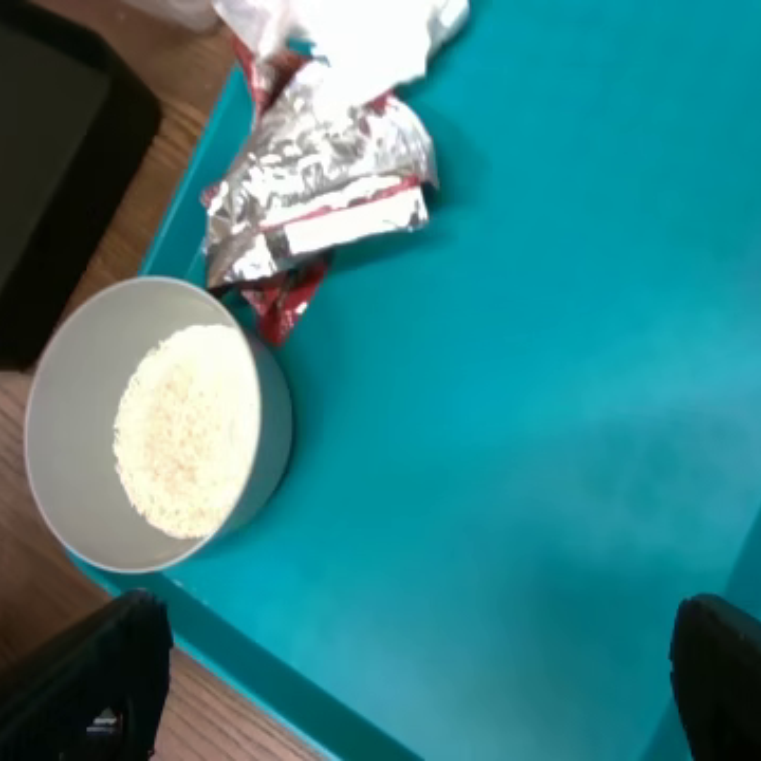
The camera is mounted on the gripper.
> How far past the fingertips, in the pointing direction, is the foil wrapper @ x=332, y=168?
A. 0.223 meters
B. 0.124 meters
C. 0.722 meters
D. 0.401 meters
A.
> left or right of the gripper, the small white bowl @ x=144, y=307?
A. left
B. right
A.
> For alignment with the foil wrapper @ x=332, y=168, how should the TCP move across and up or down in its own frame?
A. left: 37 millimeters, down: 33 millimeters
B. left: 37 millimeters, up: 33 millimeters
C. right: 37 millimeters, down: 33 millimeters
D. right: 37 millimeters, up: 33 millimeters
B.
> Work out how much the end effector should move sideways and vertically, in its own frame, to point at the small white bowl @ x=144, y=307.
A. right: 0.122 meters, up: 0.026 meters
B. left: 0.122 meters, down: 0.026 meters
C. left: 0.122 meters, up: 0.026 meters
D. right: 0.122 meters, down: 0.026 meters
B.
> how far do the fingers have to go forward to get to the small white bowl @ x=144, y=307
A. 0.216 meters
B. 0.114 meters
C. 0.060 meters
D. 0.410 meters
A.
